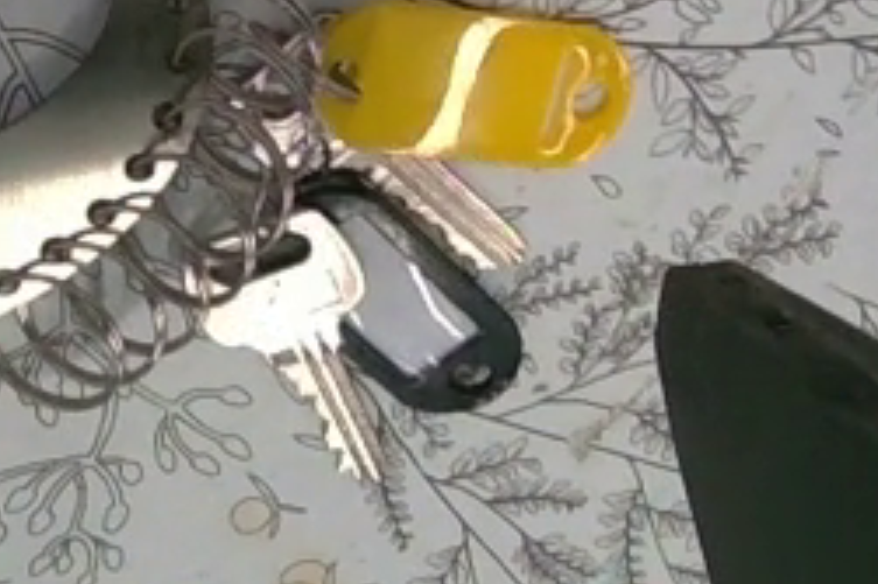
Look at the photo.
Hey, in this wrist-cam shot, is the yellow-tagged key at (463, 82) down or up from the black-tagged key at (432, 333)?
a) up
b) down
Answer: a)
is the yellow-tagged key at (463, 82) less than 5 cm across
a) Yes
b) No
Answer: a)
